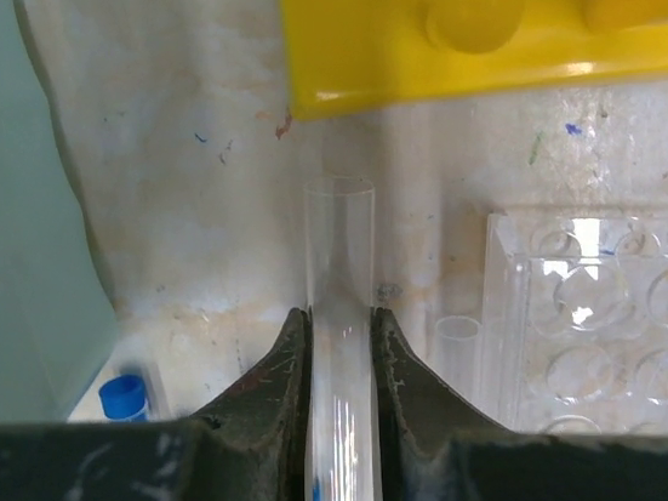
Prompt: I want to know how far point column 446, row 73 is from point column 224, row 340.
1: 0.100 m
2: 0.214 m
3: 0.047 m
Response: 1

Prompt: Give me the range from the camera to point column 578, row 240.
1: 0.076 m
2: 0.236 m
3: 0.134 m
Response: 3

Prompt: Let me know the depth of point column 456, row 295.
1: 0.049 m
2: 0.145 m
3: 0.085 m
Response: 2

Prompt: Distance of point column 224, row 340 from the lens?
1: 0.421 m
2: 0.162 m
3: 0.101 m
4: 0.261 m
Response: 2

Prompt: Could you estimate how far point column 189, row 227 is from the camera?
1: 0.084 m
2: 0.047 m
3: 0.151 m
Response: 3

